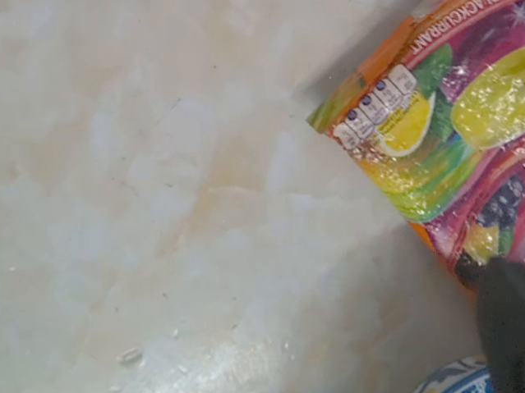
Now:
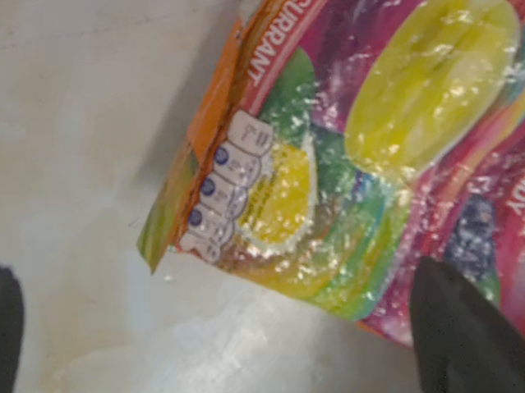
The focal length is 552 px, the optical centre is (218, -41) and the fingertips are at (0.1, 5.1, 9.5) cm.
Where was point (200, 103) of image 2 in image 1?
[370, 55]
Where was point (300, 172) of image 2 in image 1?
[422, 114]
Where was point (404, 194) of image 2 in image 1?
[476, 155]
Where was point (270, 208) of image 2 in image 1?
[398, 128]
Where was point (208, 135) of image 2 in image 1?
[377, 71]
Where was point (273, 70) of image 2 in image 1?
[427, 49]
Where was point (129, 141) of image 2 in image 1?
[309, 65]
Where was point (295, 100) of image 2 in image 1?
[434, 71]
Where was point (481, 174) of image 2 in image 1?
[524, 162]
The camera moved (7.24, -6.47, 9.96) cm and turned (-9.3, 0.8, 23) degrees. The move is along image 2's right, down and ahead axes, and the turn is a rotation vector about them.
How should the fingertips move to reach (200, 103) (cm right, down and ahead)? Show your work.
Match in image 1: (370, 55)
Lens distortion: small
Without the rotation = (370, 55) rotated by (9.3, -0.8, -23) degrees = (369, -98)
Disparity in y = -98 - 103 = -201 px
Pixels from centre = -98 - (-41) = -57 px
Depth = (focal length × move down - pixels from centre × move ahead) / disparity = (552 × (-6.47) - (-57) × 9.96) / (-201) = (-3571.44 - (-567.72)) / (-201) = -3003.72 / (-201) = 14.9 cm
Right of the camera ≈ -0.5 cm
Down from the camera ≈ 3.6 cm
Offset = (right, down, depth) - fingertips = (-0.5, 3.6, 14.9) - (0.1, 5.1, 9.5) = (-0.6, -1.5, 5.4) cm
If I closed now, would that point be between the fingertips? no
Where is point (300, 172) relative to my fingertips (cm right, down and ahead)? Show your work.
Match in image 1: (422, 114)
Lens distortion: small
Without the rotation = (422, 114) rotated by (9.3, -0.8, -23) degrees = (435, -65)
Disparity in y = -65 - 172 = -237 px
Pixels from centre = -65 - (-41) = -24 px
Depth = (focal length × move down - pixels from centre × move ahead) / disparity = (552 × (-6.47) - (-24) × 9.96) / (-237) = (-3571.44 - (-239.04)) / (-237) = -3332.4 / (-237) = 14.1 cm
Right of the camera ≈ 2.1 cm
Down from the camera ≈ 5.1 cm
Offset = (right, down, depth) - fingertips = (2.1, 5.1, 14.1) - (0.1, 5.1, 9.5) = (2.0, 0.0, 4.6) cm
If I closed now, would that point be between the fingertips? no
